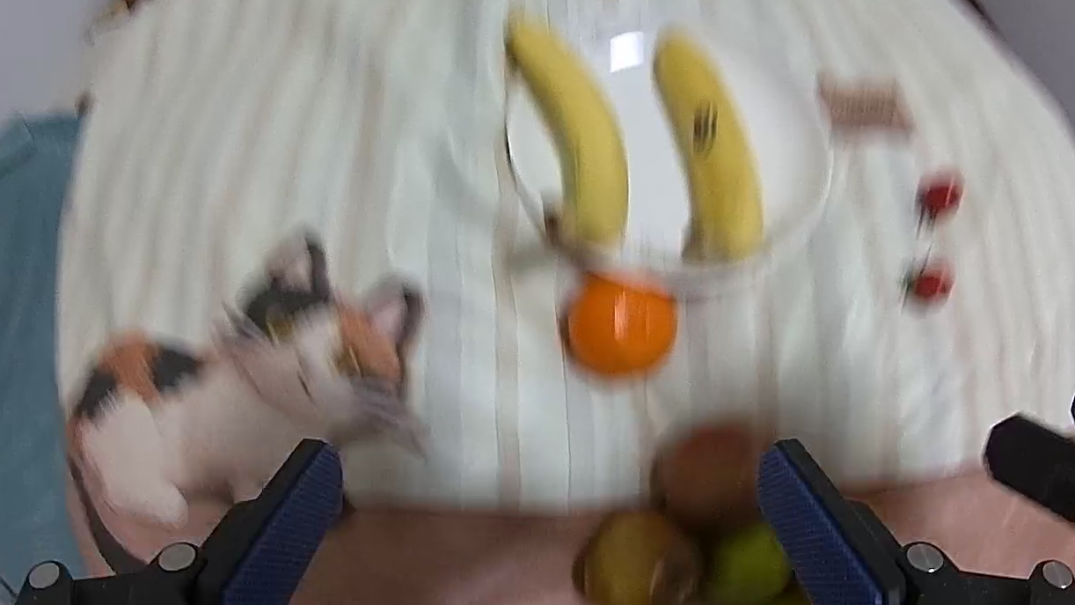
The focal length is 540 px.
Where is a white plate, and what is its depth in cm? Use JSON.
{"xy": [775, 102], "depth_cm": 31.3}
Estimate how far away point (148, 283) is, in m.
0.251
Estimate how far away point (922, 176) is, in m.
0.290
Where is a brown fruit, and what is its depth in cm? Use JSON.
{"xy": [639, 567], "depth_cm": 22.2}
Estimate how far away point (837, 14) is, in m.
0.348
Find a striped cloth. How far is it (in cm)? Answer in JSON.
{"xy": [321, 78], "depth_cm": 29.6}
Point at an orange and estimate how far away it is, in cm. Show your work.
Location: (619, 328)
Opposite edges: (565, 319), (674, 338)
Size in the image = √((674 - 565)² + (338 - 319)²) = 111 px
Real size ≈ 5.7 cm
Depth = focal length · real size / size in the image = 540 · 5.7 / 111 = 27.7 cm
